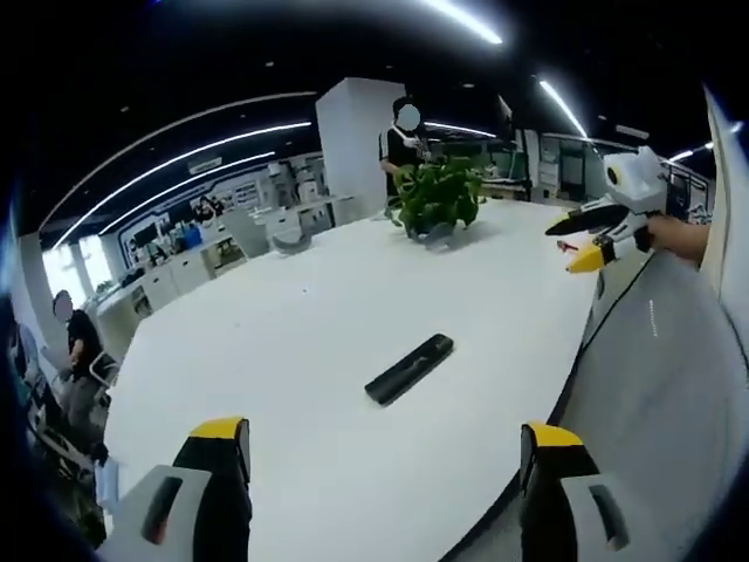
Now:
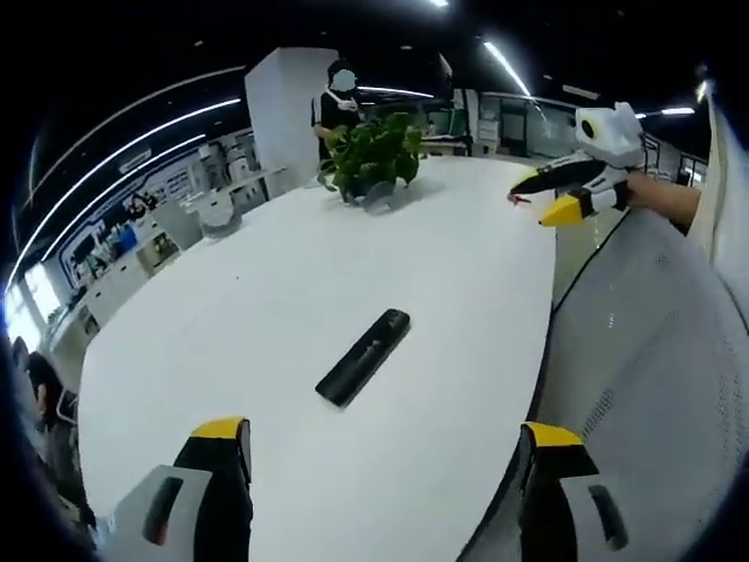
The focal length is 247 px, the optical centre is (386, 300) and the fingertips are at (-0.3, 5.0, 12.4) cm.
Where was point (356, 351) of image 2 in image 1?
[403, 364]
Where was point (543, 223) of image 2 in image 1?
[571, 269]
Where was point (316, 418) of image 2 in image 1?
[359, 413]
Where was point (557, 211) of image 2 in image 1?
[584, 258]
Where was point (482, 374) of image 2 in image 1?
[509, 394]
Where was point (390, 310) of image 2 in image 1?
[437, 335]
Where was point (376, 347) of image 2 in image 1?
[422, 362]
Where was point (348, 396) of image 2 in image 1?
[391, 397]
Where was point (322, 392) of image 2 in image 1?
[369, 391]
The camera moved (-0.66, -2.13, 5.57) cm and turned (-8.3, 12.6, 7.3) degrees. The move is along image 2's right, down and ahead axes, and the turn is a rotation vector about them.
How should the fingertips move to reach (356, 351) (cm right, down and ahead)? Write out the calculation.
Same point in image 1: (403, 364)
Lens distortion: small
With the camera's turn undone = (403, 364) rotated by (8.3, -12.6, -7.3) degrees = (354, 328)
Shift in y = 328 - 351 = -23 px
Pixels from centre = 328 - 300 = 28 px
Depth = (focal length * move down - pixels from centre * move ahead) / shift = (247 * (-2.13) - 28 * 5.57) / (-23) = (-526.11 - 155.96) / (-23) = -682.07 / (-23) = 29.7 cm
Right of the camera ~ -3.8 cm
Down from the camera ~ 6.2 cm
From the fingertips = (right, down, depth) - fingertips = (-3.8, 6.2, 29.7) - (-0.3, 5.0, 12.4) = (-3.5, 1.2, 17.3) cm
Would closing now pinch that exact spot? no
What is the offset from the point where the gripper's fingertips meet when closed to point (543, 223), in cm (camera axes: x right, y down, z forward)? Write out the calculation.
Same point in image 1: (571, 269)
Lens distortion: too large to triangulate
Depth ~ 21.0 cm
Right of the camera ~ 16.3 cm
Down from the camera ~ -8.1 cm
From the fingertips = (right, down, depth) - fingertips = (16.3, -8.1, 21.0) - (-0.3, 5.0, 12.4) = (16.6, -13.1, 8.6) cm
Would closing now pinch that exact spot? no
